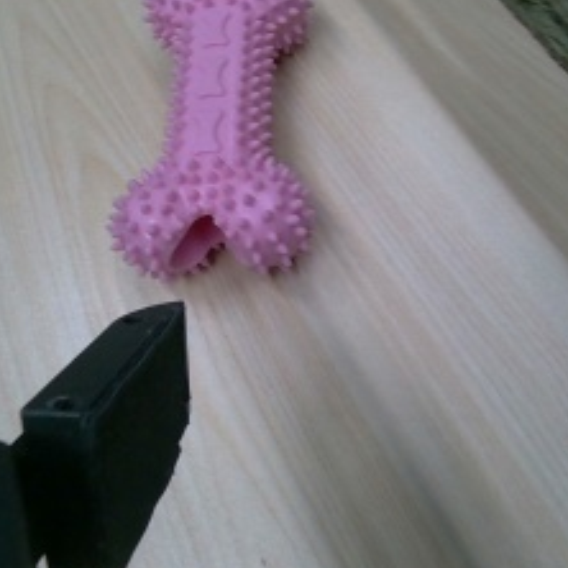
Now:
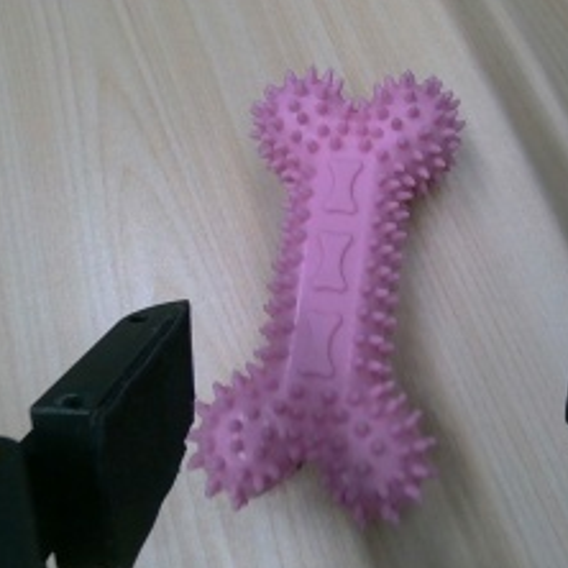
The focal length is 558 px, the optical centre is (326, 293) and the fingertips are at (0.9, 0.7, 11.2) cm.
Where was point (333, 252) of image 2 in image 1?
[212, 71]
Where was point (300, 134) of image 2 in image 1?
[179, 2]
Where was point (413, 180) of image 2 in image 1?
[274, 25]
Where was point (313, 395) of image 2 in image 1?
[205, 165]
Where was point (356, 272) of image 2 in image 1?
[232, 81]
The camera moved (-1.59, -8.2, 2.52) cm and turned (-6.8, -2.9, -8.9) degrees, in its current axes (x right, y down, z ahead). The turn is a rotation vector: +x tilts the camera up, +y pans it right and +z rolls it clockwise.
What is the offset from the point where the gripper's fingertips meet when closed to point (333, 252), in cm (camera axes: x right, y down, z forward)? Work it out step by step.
In image 1: (212, 71)
Lens distortion: small
Without the rotation = (212, 71) rotated by (6.8, 2.9, 8.9) degrees = (278, -21)
Shift in y = -21 - 252 = -273 px
Pixels from centre = -21 - 293 = -314 px
Depth = (focal length × move down - pixels from centre × move ahead) / shift = (558 × (-8.2) - (-314) × 2.52) / (-273) = (-4575.6 - (-791.28)) / (-273) = -3784.32 / (-273) = 13.9 cm
Right of the camera = (x - centre x) × depth / focal length = (333 - 326) × 13.9 / 558 = 0.2 cm
Down from the camera = (y - centre y) × depth / focal length = (252 - 293) × 13.9 / 558 = -1.0 cm
From the fingertips = (right, down, depth) - fingertips = (0.2, -1.0, 13.9) - (0.9, 0.7, 11.2) = (-0.7, -1.7, 2.7) cm
Is that point where the fingertips would close? no
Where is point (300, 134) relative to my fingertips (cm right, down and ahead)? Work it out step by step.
In image 1: (179, 2)
Lens distortion: small
Without the rotation = (179, 2) rotated by (6.8, 2.9, 8.9) degrees = (254, -103)
Shift in y = -103 - 134 = -237 px
Pixels from centre = -103 - 293 = -396 px
Depth = (focal length × move down - pixels from centre × move ahead) / shift = (558 × (-8.2) - (-396) × 2.52) / (-237) = (-4575.6 - (-997.92)) / (-237) = -3577.68 / (-237) = 15.1 cm
Right of the camera = (x - centre x) × depth / focal length = (300 - 326) × 15.1 / 558 = -0.7 cm
Down from the camera = (y - centre y) × depth / focal length = (134 - 293) × 15.1 / 558 = -4.3 cm
From the fingertips = (right, down, depth) - fingertips = (-0.7, -4.3, 15.1) - (0.9, 0.7, 11.2) = (-1.6, -5.0, 3.9) cm
Is that point where the fingertips would close? no
